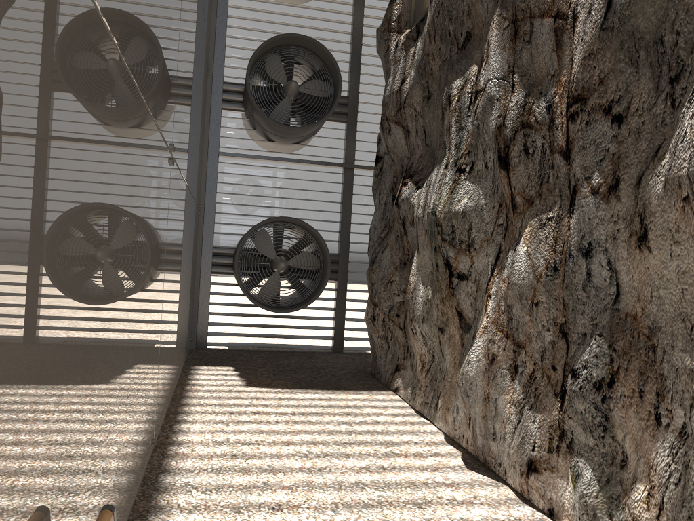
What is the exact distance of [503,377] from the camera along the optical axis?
5000 mm

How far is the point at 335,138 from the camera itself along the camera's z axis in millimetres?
11458

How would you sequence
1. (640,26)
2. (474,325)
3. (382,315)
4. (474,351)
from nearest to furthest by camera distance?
(640,26)
(474,351)
(474,325)
(382,315)

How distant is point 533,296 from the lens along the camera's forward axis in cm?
465

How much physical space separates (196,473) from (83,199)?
333 centimetres

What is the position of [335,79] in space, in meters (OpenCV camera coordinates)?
(-0.19, -3.12, 10.33)

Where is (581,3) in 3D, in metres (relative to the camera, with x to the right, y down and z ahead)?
(1.67, -1.83, 4.28)

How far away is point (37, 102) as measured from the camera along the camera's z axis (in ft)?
4.80

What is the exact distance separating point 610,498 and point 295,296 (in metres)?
7.14

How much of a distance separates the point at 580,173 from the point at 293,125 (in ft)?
26.4

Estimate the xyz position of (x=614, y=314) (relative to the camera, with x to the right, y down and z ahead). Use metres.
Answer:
(1.70, 0.34, 3.82)

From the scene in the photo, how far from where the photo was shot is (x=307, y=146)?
11.4 meters

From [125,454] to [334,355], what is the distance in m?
7.92

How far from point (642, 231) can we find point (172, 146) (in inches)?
138

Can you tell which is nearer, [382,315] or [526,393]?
[526,393]

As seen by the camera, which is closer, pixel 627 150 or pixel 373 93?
pixel 627 150

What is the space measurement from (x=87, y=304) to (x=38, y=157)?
80cm

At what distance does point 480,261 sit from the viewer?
574 centimetres

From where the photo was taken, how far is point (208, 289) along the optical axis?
36.2 ft

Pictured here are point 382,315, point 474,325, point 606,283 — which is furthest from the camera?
point 382,315

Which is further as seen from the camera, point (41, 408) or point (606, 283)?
point (606, 283)

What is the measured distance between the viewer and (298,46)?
408 inches

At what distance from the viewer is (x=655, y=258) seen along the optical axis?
3403 mm
